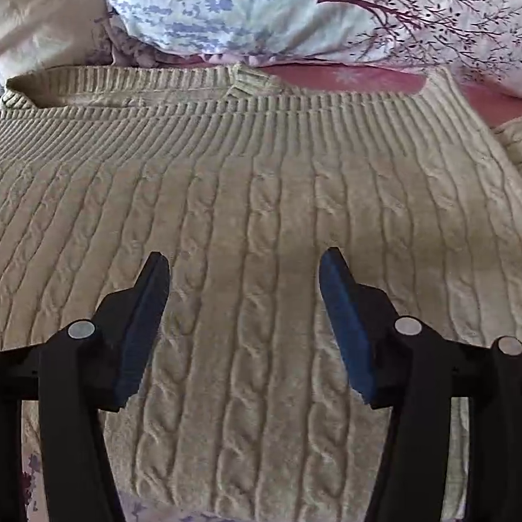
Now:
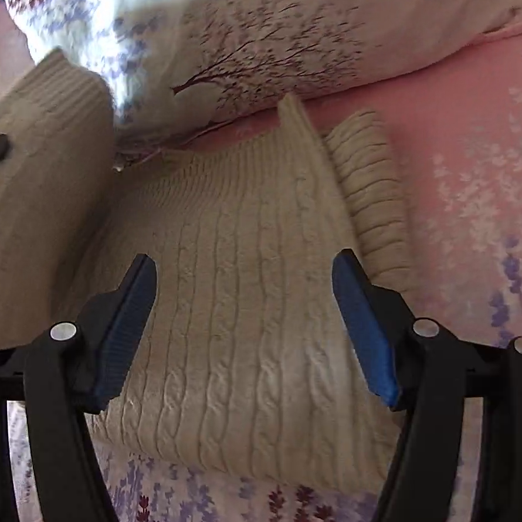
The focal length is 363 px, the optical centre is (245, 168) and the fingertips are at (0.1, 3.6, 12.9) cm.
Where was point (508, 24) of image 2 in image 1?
out of view
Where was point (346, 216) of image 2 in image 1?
out of view
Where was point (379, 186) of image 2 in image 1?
out of view
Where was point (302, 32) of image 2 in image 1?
[496, 16]
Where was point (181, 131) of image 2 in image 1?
[279, 50]
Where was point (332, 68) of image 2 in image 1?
[492, 63]
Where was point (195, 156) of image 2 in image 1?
[290, 87]
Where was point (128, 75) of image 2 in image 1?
out of view
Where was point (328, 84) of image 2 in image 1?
[474, 75]
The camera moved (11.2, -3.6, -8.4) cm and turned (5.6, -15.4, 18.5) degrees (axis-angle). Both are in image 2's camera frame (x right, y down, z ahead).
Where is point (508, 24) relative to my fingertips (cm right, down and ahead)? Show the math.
Same point in image 1: out of view, so can't triangulate
Depth by eye ~ 20.0 cm
Right of the camera ~ 19.5 cm
Down from the camera ~ -10.7 cm
Offset = (right, down, depth) - fingertips = (19.5, -10.7, 20.0) - (0.1, 3.6, 12.9) = (19.4, -14.3, 7.1) cm
If I closed now, would that point be between the fingertips? no
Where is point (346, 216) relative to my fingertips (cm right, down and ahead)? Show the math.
Same point in image 1: out of view, so can't triangulate
Depth by eye ~ 17.0 cm
Right of the camera ~ 4.9 cm
Down from the camera ~ 2.4 cm
Offset = (right, down, depth) - fingertips = (4.9, 2.4, 17.0) - (0.1, 3.6, 12.9) = (4.8, -1.2, 4.1) cm
If I closed now, would that point be between the fingertips? no
